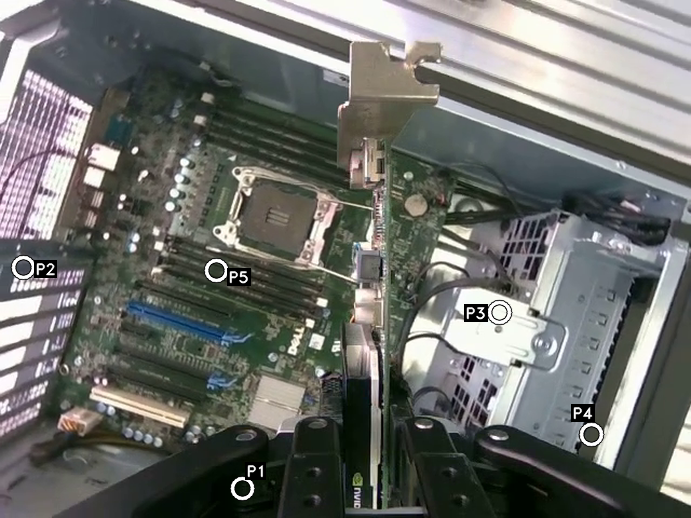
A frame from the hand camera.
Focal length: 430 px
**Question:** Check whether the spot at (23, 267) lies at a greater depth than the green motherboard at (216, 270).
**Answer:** no

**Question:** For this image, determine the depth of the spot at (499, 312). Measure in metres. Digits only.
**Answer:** 0.309

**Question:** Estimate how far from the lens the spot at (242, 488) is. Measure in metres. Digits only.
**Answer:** 0.092

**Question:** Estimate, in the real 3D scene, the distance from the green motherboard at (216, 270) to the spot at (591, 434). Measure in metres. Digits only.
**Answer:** 0.326

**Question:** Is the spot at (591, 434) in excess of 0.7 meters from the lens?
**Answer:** no

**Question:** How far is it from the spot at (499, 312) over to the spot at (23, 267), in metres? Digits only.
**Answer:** 0.338

